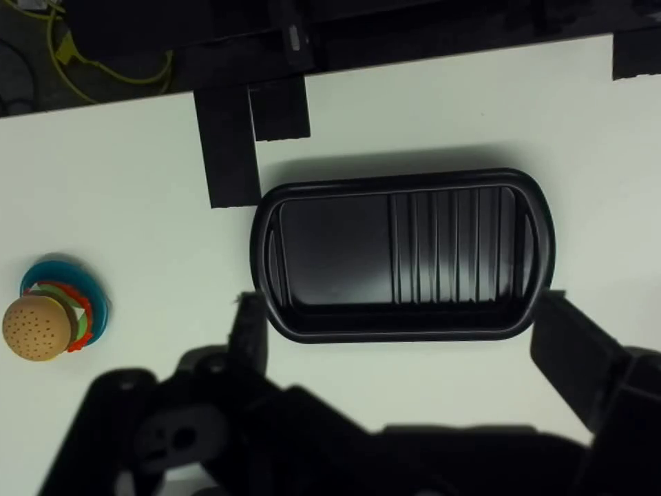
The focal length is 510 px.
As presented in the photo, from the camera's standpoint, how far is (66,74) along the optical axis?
1210 millimetres

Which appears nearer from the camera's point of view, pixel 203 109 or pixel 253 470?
pixel 253 470

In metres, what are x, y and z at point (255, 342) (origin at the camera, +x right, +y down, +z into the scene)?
(-0.019, 0.024, 0.128)

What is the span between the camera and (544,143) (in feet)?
1.393

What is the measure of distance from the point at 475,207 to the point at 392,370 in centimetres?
18.1

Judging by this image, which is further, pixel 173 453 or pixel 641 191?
pixel 641 191

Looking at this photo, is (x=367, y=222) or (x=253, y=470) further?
(x=367, y=222)

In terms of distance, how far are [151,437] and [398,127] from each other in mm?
370

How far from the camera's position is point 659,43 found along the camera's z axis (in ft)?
1.295

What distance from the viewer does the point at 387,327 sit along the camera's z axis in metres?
0.465

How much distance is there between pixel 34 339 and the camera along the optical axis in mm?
449

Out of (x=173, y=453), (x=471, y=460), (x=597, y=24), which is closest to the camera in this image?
(x=471, y=460)

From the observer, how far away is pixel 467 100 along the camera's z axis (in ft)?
1.376

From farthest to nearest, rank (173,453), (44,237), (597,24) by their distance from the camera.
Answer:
(44,237)
(597,24)
(173,453)

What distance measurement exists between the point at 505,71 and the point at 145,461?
1.319 ft

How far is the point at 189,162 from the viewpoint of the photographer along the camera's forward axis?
0.455 m

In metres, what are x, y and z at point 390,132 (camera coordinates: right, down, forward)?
(0.051, -0.098, 0.432)

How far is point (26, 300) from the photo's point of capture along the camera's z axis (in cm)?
44.7

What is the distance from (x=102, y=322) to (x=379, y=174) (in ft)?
1.026

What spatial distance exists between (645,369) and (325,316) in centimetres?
37.1

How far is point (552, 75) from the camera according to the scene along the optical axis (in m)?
0.408

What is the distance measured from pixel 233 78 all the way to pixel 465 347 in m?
0.325

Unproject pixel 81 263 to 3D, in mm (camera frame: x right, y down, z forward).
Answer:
(-253, 16, 499)
